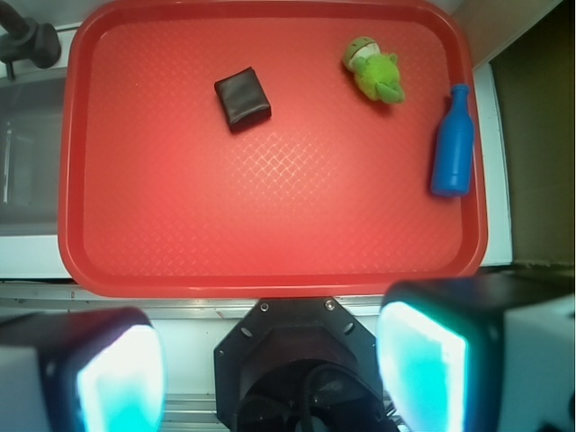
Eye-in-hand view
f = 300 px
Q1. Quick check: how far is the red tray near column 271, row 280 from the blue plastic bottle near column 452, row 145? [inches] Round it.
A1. About 9 in.

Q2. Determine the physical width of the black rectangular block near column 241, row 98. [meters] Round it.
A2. About 0.04 m.

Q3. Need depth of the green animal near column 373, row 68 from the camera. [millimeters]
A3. About 293 mm.

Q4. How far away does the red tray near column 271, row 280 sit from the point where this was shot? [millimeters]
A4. About 299 mm.

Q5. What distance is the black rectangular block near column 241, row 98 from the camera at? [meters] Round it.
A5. About 0.30 m.

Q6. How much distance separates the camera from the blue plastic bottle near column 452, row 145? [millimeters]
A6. About 294 mm.

